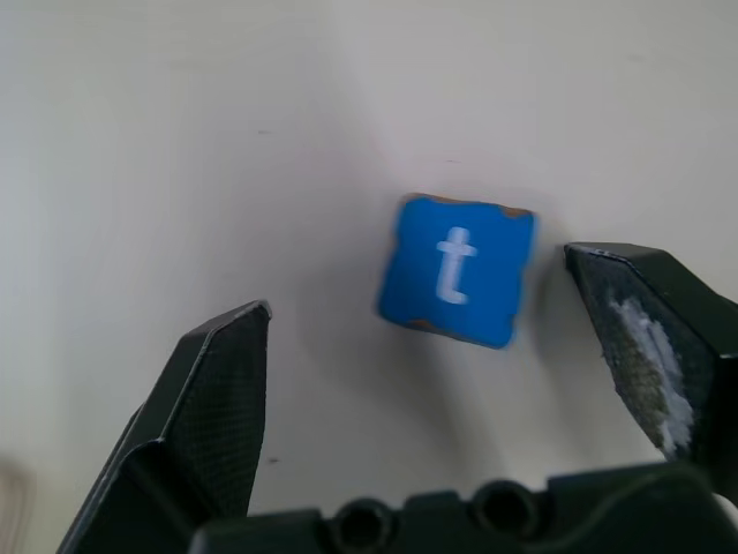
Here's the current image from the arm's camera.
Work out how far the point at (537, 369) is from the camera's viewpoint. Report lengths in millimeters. about 102 mm
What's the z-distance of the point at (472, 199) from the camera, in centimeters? about 11.4 cm
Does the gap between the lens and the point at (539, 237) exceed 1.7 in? yes
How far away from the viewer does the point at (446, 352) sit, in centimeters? about 10.6 cm
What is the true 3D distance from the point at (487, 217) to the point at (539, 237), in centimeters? about 1.7 cm
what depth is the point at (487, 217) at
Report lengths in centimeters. about 10.1 cm
